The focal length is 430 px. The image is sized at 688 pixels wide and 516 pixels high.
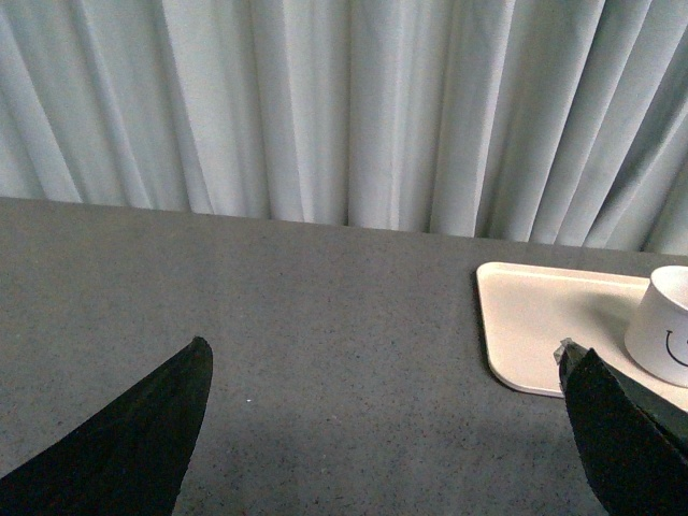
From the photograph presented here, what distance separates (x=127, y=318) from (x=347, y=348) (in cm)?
25.6

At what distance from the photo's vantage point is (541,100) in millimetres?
552

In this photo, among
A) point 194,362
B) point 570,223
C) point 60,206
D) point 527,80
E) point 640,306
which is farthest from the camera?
point 60,206

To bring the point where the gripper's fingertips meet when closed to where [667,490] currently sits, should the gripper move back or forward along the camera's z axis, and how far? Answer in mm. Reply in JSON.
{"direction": "back", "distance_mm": 32}

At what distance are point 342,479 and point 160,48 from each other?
58.3cm

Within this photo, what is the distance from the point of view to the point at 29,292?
528mm

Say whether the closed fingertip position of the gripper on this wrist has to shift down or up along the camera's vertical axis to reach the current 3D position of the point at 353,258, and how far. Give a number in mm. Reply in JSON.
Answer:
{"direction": "up", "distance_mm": 30}

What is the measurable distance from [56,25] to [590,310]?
0.808 metres

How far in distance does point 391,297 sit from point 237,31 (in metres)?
0.414

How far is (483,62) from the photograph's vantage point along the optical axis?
0.531 metres

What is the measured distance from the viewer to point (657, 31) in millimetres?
482

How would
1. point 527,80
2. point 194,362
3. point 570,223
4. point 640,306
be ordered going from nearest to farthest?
point 194,362 < point 640,306 < point 527,80 < point 570,223

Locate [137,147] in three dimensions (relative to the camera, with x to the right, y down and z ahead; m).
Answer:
(-0.333, -0.188, 0.688)

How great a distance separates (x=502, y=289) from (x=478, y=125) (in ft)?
0.733

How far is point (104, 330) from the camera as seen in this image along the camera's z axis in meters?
0.470

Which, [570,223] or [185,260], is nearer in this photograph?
[185,260]

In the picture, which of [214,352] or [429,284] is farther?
[429,284]

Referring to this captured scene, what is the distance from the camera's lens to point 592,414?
0.086 m

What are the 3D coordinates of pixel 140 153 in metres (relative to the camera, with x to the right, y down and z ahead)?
(-0.331, -0.181, 0.694)

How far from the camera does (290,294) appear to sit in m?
0.540

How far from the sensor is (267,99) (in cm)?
60.3

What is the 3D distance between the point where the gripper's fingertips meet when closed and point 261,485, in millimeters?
270

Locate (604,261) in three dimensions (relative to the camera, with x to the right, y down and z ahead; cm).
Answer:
(38.6, -0.4, 62.9)

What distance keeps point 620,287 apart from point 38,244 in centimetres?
83.4

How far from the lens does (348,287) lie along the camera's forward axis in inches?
21.88

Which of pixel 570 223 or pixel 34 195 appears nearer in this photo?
pixel 570 223

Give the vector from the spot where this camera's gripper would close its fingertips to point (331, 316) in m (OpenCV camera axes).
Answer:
(-0.023, 0.039, 0.398)
